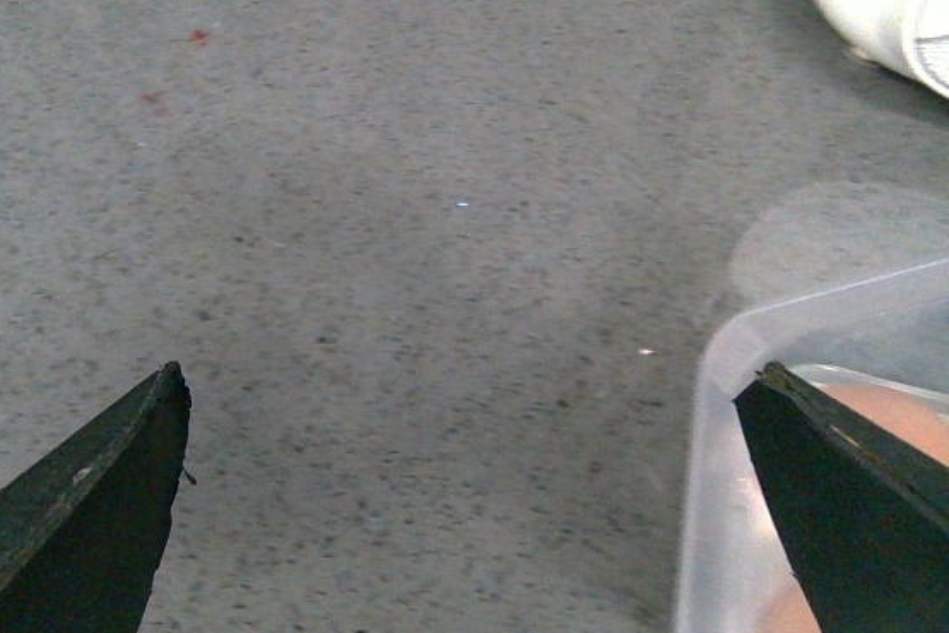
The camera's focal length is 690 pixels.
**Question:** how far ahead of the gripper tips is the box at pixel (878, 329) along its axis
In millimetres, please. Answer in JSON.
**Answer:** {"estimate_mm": 102}

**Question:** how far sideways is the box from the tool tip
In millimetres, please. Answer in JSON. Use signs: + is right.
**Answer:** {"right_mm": 149}

